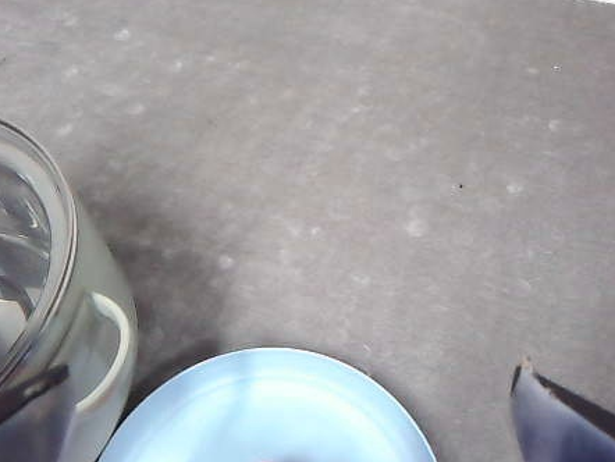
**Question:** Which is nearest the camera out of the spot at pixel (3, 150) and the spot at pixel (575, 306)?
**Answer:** The spot at pixel (3, 150).

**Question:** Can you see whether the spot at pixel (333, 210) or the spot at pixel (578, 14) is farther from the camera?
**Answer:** The spot at pixel (578, 14).

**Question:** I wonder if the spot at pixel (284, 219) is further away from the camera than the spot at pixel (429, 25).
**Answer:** No.

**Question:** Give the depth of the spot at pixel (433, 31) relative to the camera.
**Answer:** Approximately 0.624 metres.

